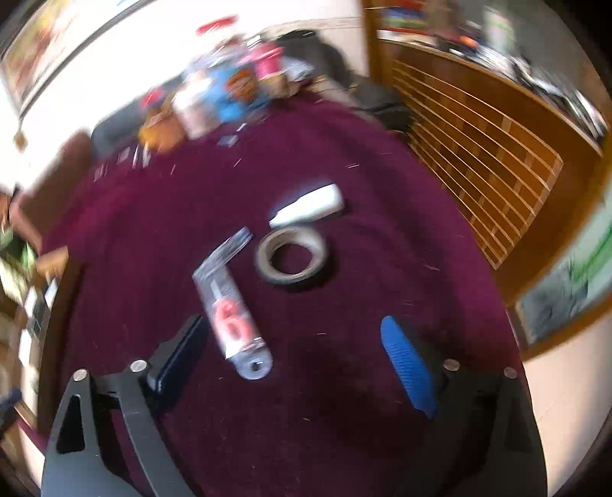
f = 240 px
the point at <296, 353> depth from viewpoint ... 16.4 centimetres
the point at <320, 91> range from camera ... 45.1 centimetres
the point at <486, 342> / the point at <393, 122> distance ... 107.4 centimetres
